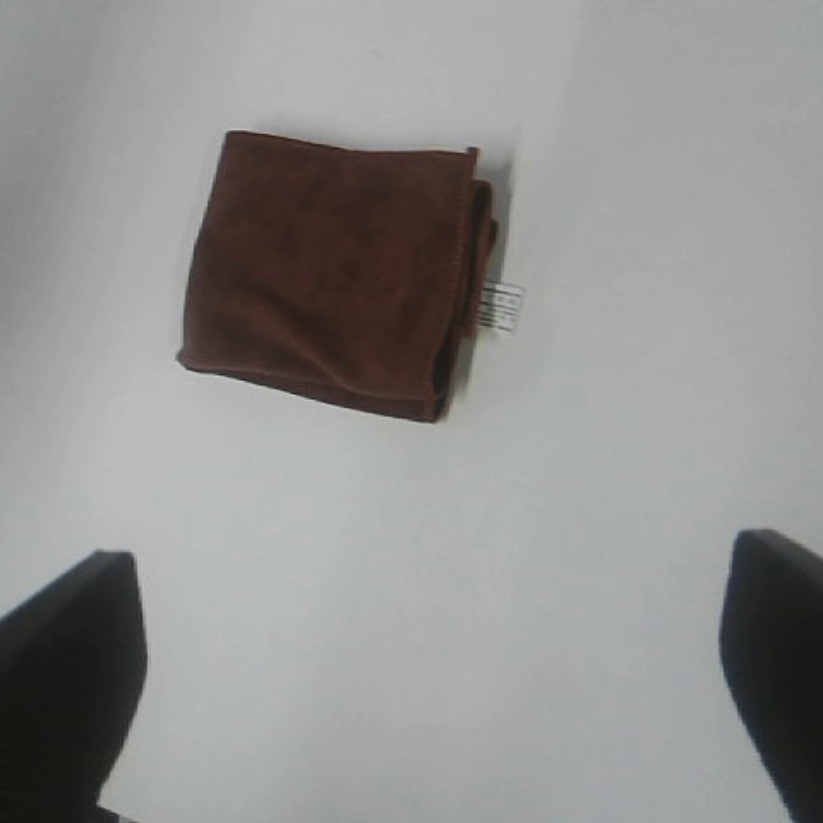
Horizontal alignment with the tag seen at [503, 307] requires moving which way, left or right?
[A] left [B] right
B

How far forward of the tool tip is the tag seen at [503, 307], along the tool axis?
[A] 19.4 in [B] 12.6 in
B

